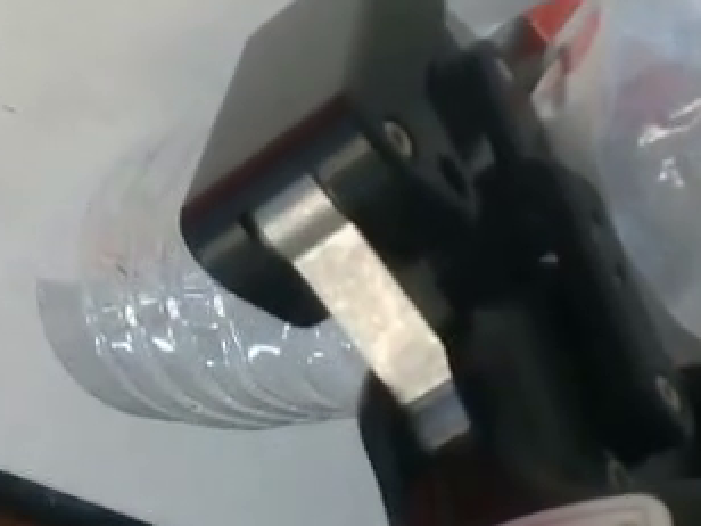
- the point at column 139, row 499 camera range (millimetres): 657
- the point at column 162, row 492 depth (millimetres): 642
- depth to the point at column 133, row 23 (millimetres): 354
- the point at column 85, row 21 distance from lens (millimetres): 357
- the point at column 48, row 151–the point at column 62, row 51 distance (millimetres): 49
